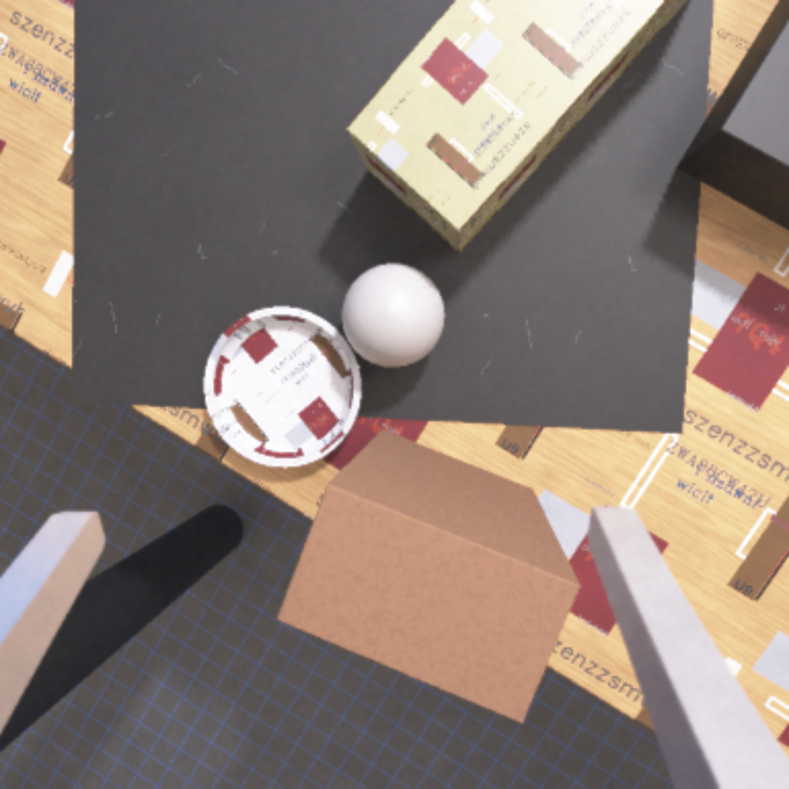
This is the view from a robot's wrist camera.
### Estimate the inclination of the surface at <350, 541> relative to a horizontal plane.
Around 0°

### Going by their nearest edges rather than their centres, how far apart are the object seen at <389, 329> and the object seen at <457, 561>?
Around 47mm

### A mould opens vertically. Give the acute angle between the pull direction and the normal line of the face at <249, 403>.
Around 0°

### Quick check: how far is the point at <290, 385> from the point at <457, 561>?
Around 237mm

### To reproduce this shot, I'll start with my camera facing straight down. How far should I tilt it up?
Around 7°

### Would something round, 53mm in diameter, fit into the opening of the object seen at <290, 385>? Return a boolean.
True

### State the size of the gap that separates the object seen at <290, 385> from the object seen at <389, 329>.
Around 7mm

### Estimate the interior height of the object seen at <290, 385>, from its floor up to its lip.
Around 15mm

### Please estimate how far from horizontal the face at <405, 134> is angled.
Around 0°

